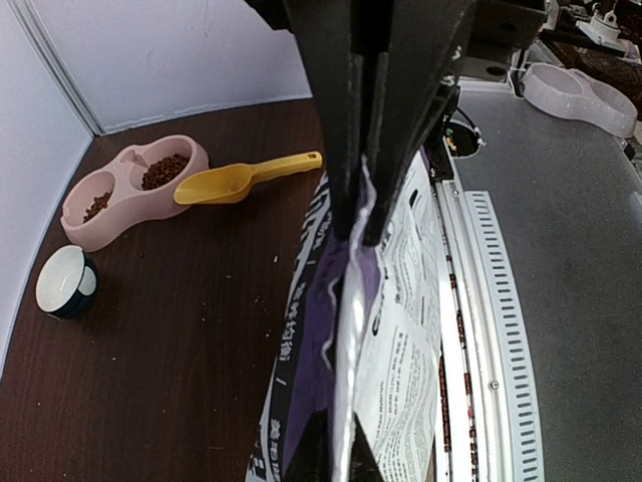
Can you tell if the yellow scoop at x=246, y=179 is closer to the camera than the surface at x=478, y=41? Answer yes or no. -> No
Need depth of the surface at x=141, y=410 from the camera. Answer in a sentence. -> The picture puts the surface at x=141, y=410 at a depth of 352 mm.
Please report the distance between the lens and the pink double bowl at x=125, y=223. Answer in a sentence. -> Relative to the camera, the pink double bowl at x=125, y=223 sits at a depth of 494 mm.
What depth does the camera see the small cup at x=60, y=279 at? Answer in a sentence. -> The estimated depth of the small cup at x=60, y=279 from the camera is 423 mm.
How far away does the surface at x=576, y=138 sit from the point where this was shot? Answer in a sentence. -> Seen from the camera, the surface at x=576, y=138 lies at a depth of 525 mm.
